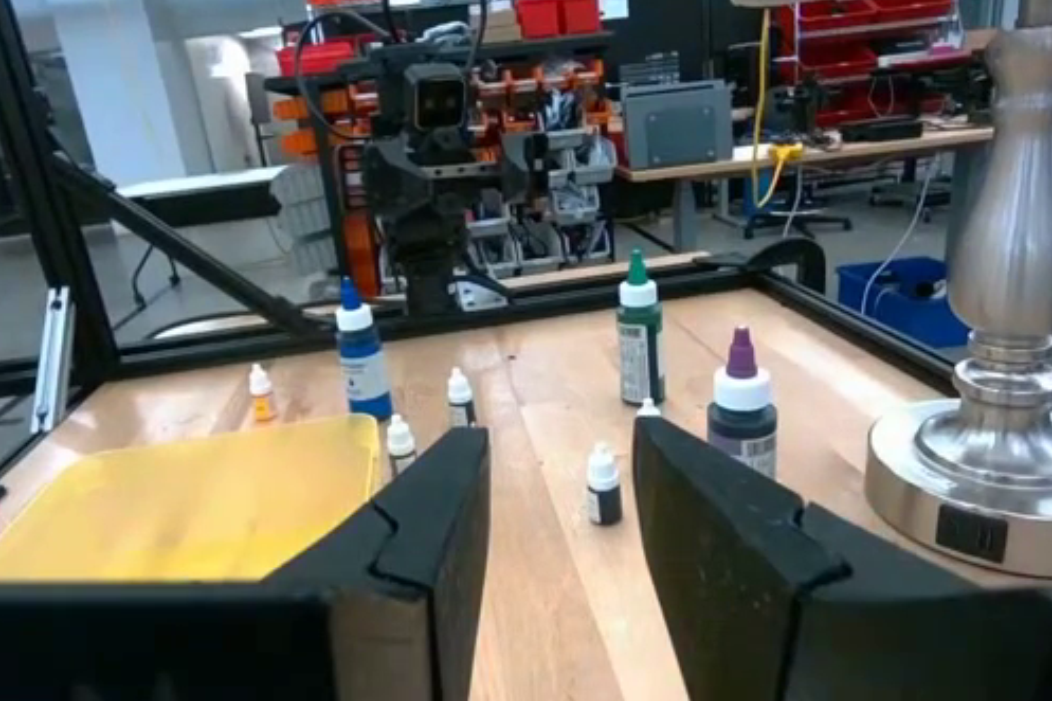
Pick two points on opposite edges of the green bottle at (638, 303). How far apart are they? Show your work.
Real span ≈ 11.8 cm
Endpoints: (636, 250), (643, 403)
Span in pixels = sqrt((643 - 636)^2 + (403 - 250)^2) = 153 px
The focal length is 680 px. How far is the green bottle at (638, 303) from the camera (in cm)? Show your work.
Distance from the camera = focal length * real span / span in pixels = 680 * 11.8 / 153 = 52.4 cm
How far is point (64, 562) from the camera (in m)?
0.37
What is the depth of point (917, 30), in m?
3.72
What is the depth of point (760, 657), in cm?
6.6
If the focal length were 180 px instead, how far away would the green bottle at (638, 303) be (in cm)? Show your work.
Distance from the camera = focal length * real span / span in pixels = 180 * 11.8 / 153 = 13.9 cm
